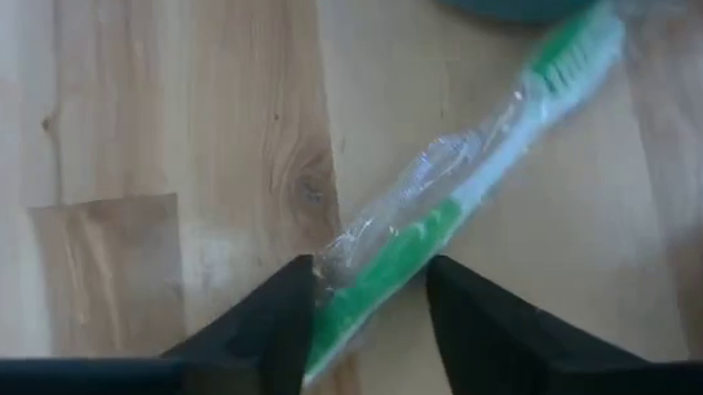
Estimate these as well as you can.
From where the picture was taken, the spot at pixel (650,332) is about 11.2 cm away.
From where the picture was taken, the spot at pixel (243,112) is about 11.5 cm away.
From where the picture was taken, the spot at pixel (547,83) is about 11.8 cm away.
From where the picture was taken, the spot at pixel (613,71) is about 12.1 cm away.
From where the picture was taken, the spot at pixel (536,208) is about 11.5 cm away.
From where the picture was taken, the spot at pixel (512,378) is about 6.6 cm away.
